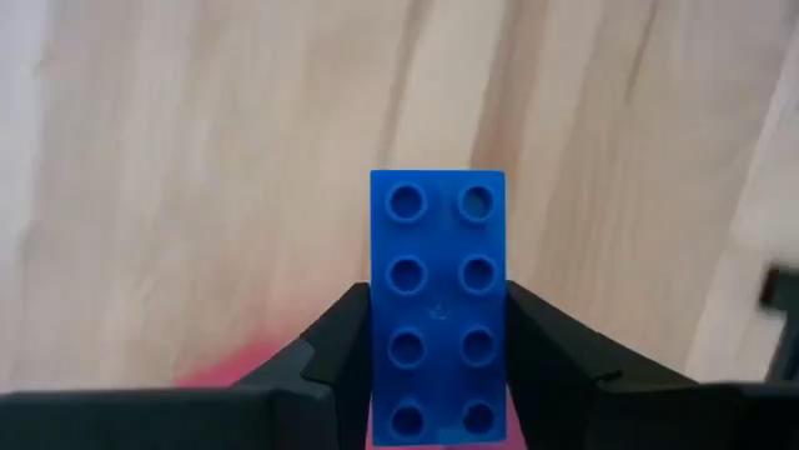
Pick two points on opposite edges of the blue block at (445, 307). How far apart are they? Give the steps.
True span ≈ 2.9 cm
Endpoints: (372, 307), (503, 307)
Span in the image = 503 − 372 = 131 px
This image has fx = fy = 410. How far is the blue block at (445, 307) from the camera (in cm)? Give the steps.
Depth = focal length × true span / span in the image = 410 × 2.9 / 131 = 9.1 cm
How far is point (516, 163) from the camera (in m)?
0.207
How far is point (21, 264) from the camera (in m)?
0.224
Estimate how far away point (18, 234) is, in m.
0.222
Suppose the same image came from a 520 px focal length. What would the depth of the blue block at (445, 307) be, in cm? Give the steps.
Depth = focal length × true span / span in the image = 520 × 2.9 / 131 = 11.5 cm
